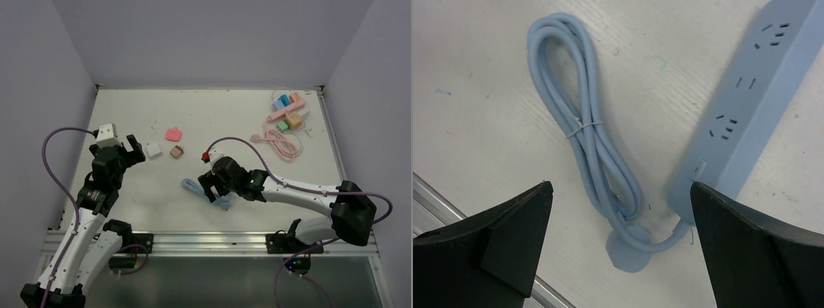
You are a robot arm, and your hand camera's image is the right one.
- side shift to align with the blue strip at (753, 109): 8.7 centimetres to the right
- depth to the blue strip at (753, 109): 16.6 centimetres
